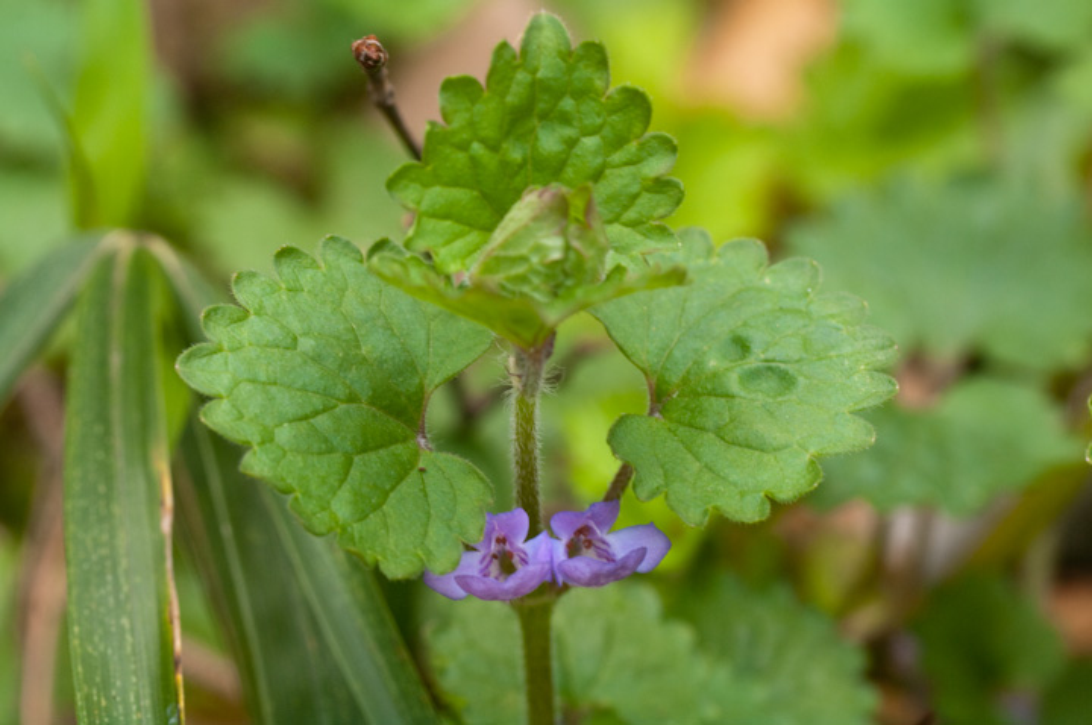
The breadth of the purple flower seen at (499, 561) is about 1.0 cm.
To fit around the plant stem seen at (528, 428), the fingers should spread 0.2 cm.
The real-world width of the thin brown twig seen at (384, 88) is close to 0.2 cm.
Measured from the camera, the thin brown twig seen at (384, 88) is 18.5 cm away.
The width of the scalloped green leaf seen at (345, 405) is 3.0 cm.
